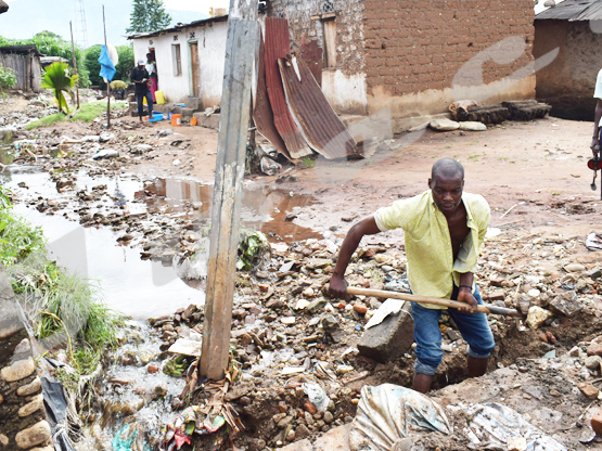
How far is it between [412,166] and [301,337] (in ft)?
17.5

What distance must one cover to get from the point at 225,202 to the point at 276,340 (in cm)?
125

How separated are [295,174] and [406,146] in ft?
8.11

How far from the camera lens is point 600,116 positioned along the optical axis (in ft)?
15.6

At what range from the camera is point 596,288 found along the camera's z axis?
146 inches

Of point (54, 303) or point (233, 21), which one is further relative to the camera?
point (54, 303)

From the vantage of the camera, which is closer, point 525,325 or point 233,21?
point 233,21

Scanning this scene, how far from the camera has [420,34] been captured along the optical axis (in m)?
10.1

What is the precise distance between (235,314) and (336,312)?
76cm

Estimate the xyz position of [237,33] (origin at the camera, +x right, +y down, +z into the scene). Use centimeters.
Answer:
(-34, -103, 283)

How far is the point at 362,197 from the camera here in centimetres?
696

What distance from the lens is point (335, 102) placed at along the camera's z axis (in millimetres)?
10724

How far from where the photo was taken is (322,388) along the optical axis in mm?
3056

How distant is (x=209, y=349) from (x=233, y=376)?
23 centimetres

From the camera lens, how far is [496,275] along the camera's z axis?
4.06m

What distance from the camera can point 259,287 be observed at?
14.9 feet

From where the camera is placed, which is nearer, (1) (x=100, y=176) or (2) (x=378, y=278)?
(2) (x=378, y=278)

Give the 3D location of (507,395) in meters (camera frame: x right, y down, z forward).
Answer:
(1.03, 0.85, 2.76)

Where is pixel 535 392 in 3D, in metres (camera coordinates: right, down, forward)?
(1.16, 0.83, 2.74)

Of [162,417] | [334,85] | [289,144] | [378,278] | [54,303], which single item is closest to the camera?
[162,417]

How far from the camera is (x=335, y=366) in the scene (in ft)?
10.9

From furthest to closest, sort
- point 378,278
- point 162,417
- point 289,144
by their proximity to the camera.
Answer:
point 289,144, point 378,278, point 162,417

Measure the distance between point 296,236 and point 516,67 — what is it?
7990 millimetres
